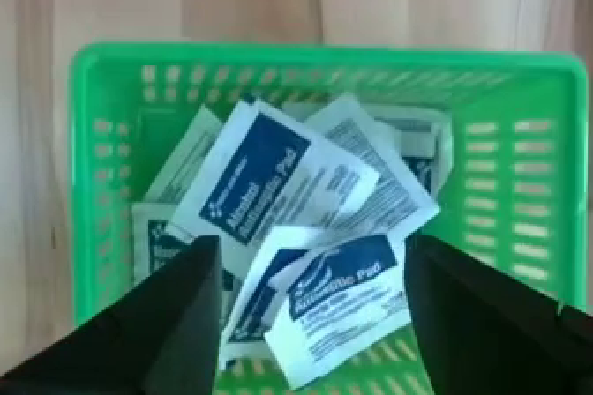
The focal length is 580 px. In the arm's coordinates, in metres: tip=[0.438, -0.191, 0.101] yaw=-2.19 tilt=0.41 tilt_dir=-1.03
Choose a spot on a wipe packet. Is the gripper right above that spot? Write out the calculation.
Wipe packet: at (281, 177)
Spot straight below the gripper: (272, 237)
Error right in the picture: about 0.003 m
Error up in the picture: about 0.018 m
Picture right, in the arm's axes = (cos(yaw), sin(yaw)) = (cos(-2.19), sin(-2.19)) = (-0.580, -0.814)
Picture up, in the arm's axes = (-sin(yaw), cos(yaw)) = (0.814, -0.580)
Move = error right * picture right + error up * picture up = 0.003 * (-0.580, -0.814) + 0.018 * (0.814, -0.580) = (0.013, -0.013) m
Target = tip + move = (0.438, -0.191) + (0.013, -0.013) = (0.451, -0.204) m
Distance to move = sqrt(0.013^2 + (-0.013)^2) = 0.018 m
Lined up (within 0.02 m)? 0.018 < 0.02, so yes
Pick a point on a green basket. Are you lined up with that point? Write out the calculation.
Green basket: at (512, 94)
Spot straight below the gripper: (272, 237)
Error right in the picture: about 0.084 m
Error up in the picture: about 0.045 m
Picture right, in the arm's axes = (cos(yaw), sin(yaw)) = (cos(-2.19), sin(-2.19)) = (-0.580, -0.814)
Picture up, in the arm's axes = (-sin(yaw), cos(yaw)) = (0.814, -0.580)
Move = error right * picture right + error up * picture up = 0.084 * (-0.580, -0.814) + 0.045 * (0.814, -0.580) = (-0.012, -0.094) m
Target = tip + move = (0.438, -0.191) + (-0.012, -0.094) = (0.426, -0.285) m
Distance to move = sqrt((-0.012)^2 + (-0.094)^2) = 0.095 m
Lined up (within 0.02 m)? 0.095 >= 0.02, so no
